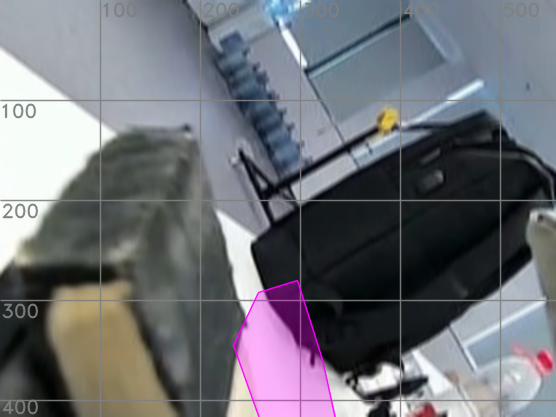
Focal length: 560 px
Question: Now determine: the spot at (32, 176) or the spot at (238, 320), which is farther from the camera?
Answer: spot at (32, 176)

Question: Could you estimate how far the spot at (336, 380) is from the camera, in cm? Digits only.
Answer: 85.2

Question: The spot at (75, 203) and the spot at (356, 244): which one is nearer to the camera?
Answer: spot at (75, 203)

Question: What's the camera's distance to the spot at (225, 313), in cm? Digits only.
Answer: 7.7

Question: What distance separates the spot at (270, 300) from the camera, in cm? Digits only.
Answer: 76.6

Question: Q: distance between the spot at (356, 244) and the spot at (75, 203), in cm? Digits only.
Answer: 69.1

